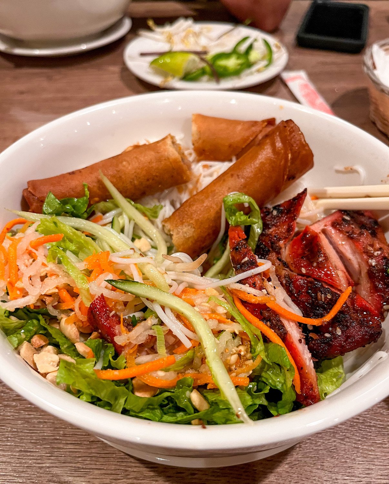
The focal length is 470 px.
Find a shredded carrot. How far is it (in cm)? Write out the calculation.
Position in the image: (270, 336)
Endpoints: (235, 296), (300, 392)
Size in the image = √((300 − 235)² + (392 − 296)²) = 116 px
Actual size ≈ 5.3 cm
Depth = focal length × actual size ÷ size in the image = 470 × 5.3 ÷ 116 = 21.5 cm
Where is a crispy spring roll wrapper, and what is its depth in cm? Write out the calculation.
Position in the image: (120, 172)
Endpoints: (24, 197), (186, 160)
Size in the image = √((186 − 24)² + (197 − 160)²) = 166 px
Actual size ≈ 9.9 cm
Depth = focal length × actual size ÷ size in the image = 470 × 9.9 ÷ 166 = 28.0 cm
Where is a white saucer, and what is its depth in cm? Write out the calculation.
Position in the image: (210, 84)
Endpoints: (124, 62), (287, 61)
Size in the image = √((287 − 124)² + (62 − 61)²) = 163 px
Actual size ≈ 15.2 cm
Depth = focal length × actual size ÷ size in the image = 470 × 15.2 ÷ 163 = 43.8 cm
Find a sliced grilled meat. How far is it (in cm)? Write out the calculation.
Position in the image: (274, 320)
Endpoints: (230, 227), (318, 399)
Size in the image = √((318 − 230)² + (399 − 227)²) = 193 px
Actual size ≈ 8.9 cm
Depth = focal length × actual size ÷ size in the image = 470 × 8.9 ÷ 193 = 21.7 cm
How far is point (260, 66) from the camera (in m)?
0.449
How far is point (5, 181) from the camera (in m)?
0.259
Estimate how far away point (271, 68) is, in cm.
44.1
